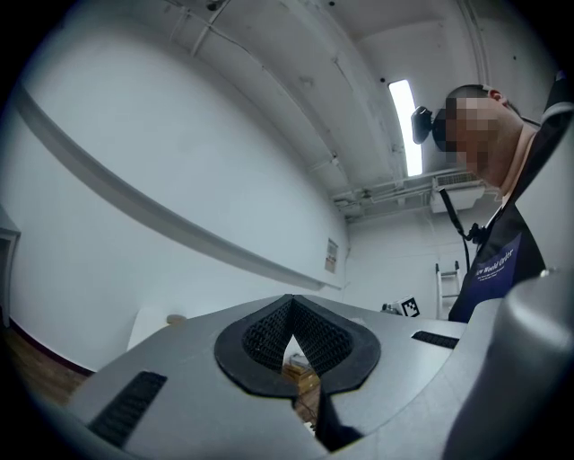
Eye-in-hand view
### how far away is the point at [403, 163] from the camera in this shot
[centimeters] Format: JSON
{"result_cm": 171.5}

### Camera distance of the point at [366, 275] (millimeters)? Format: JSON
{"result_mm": 2488}

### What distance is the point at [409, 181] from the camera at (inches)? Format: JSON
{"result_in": 80.8}

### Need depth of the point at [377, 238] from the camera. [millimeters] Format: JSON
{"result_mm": 2677}

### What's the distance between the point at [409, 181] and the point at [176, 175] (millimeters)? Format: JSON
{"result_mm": 3466}

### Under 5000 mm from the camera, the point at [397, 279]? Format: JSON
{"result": true}

